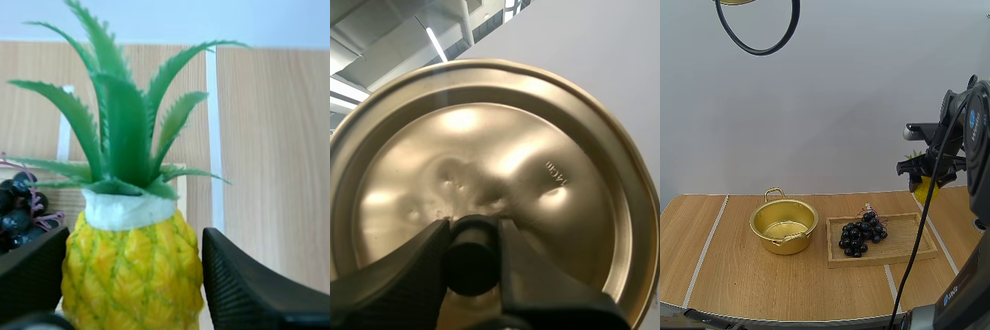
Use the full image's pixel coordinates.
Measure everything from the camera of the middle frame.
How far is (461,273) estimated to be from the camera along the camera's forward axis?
4.36 inches

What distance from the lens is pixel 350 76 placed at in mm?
1722

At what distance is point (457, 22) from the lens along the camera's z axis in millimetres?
1858

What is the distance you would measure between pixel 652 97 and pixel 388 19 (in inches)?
63.31

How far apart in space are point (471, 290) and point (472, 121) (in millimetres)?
90

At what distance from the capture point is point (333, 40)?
1439mm

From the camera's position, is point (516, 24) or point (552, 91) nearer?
point (552, 91)

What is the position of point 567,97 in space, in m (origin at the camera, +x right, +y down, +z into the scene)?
(0.041, -0.038, 0.149)

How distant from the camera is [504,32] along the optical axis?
1.047 feet

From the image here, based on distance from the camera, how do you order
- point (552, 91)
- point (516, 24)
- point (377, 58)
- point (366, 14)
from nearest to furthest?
point (552, 91), point (516, 24), point (366, 14), point (377, 58)

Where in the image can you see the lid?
[504,151]

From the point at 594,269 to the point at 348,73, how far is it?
6.344 feet

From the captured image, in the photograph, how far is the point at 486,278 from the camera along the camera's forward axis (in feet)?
0.362

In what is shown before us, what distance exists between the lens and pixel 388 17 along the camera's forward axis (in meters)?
1.502

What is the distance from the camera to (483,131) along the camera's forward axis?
0.158 metres

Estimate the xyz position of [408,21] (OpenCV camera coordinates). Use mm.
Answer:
(-520, -865, 1604)

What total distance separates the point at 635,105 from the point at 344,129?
12.92 inches

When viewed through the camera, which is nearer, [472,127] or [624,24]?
[472,127]
